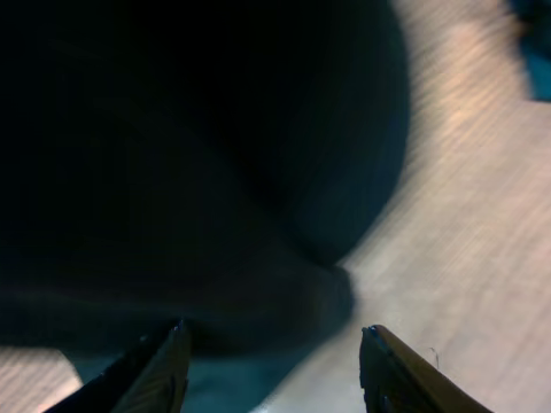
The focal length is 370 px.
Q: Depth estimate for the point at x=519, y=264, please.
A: The depth is 28.3 cm.
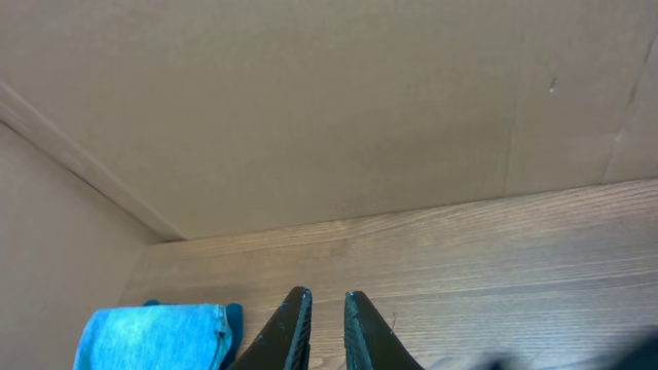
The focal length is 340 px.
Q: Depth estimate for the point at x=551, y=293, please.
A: The depth is 46.3 cm.
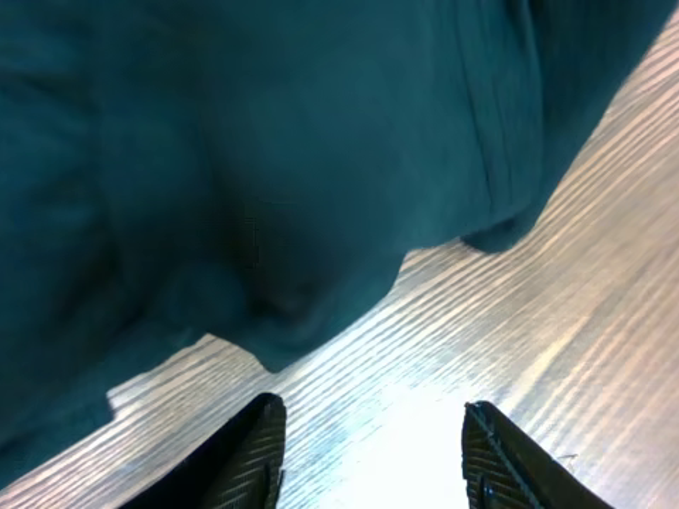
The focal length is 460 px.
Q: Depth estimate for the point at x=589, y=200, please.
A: The depth is 28.2 cm.
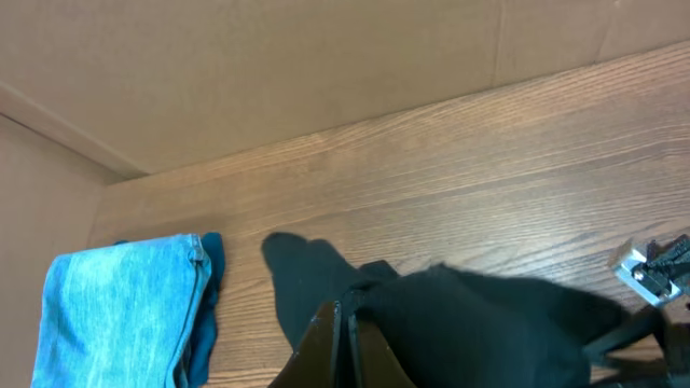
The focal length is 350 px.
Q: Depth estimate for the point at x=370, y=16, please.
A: The depth is 43.5 cm.
